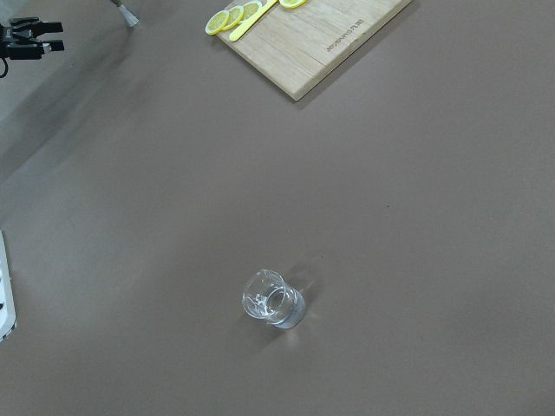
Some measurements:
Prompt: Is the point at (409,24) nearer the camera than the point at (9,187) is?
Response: Yes.

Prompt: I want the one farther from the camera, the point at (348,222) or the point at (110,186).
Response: point at (110,186)

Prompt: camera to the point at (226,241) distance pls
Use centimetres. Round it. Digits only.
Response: 54

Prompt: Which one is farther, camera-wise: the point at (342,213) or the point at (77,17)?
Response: point at (77,17)

